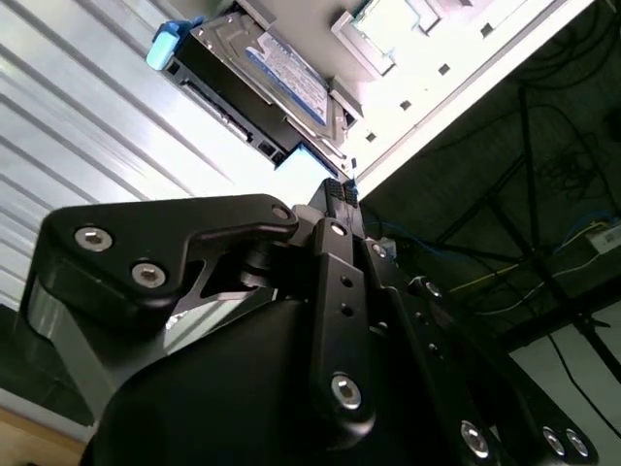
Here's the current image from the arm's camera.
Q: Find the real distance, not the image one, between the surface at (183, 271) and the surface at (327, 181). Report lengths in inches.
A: I get 3.8 inches.
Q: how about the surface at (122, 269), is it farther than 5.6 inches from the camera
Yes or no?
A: No.
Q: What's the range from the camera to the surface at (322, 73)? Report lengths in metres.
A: 0.305 metres or so.
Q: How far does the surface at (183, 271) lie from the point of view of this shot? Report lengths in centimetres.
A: I'd estimate 7.7 centimetres.
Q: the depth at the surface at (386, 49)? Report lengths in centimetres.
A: Roughly 28.4 centimetres from the viewpoint.
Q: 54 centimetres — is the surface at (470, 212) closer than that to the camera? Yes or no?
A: No.
